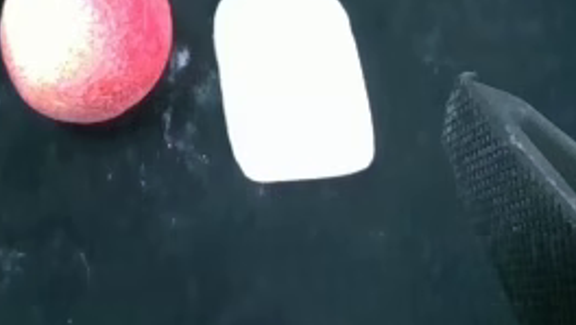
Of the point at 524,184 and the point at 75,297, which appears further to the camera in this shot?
the point at 75,297

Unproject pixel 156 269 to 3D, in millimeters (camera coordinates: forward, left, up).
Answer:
(292, 55, -45)

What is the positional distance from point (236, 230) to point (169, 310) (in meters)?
0.045

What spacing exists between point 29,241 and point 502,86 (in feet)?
0.772

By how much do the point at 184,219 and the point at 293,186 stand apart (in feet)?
0.167

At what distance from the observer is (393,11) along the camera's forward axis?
357 millimetres

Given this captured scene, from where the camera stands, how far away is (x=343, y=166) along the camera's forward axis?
0.324 meters

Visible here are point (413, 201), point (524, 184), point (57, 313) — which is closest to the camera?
point (524, 184)

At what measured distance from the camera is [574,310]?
0.318 ft

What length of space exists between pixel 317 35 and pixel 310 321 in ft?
0.414

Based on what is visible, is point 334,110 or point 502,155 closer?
point 502,155

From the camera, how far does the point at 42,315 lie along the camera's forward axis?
27.2cm

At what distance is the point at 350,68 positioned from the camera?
33.0cm

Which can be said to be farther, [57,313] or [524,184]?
[57,313]

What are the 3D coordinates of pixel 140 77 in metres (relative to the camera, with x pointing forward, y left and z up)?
(0.264, 0.056, 0.032)

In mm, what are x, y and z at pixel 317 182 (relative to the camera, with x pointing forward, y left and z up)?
(323, -11, -9)

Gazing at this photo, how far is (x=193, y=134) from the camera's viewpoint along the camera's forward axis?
1.019ft

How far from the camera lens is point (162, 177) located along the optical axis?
0.301m

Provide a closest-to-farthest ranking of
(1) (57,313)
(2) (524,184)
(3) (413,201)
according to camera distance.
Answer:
(2) (524,184) < (1) (57,313) < (3) (413,201)

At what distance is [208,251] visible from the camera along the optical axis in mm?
301

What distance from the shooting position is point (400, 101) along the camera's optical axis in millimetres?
347

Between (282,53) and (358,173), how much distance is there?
0.209ft

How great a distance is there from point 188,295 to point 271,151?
0.072 m
